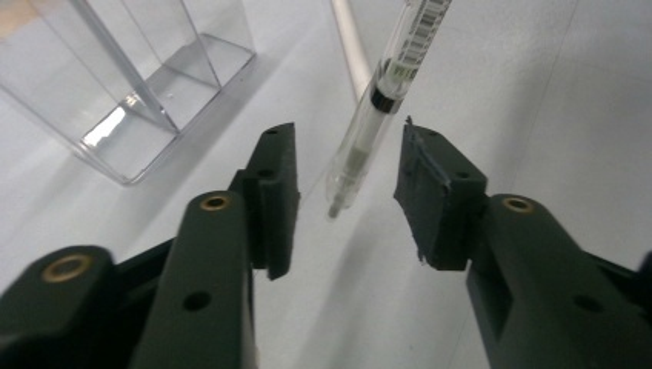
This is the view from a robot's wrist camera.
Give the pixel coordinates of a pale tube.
<352, 46>
